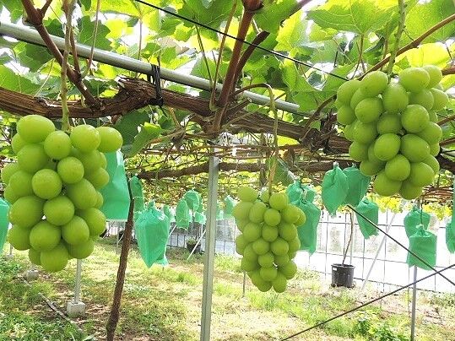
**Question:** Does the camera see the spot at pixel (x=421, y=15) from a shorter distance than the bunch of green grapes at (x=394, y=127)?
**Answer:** no

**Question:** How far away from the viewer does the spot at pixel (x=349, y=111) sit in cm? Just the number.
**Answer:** 97.5

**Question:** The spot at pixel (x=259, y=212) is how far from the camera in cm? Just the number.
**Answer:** 126.4

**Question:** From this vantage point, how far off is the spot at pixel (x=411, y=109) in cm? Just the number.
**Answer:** 90.8

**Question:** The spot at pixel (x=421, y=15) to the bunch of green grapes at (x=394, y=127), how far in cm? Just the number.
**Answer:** 43.7

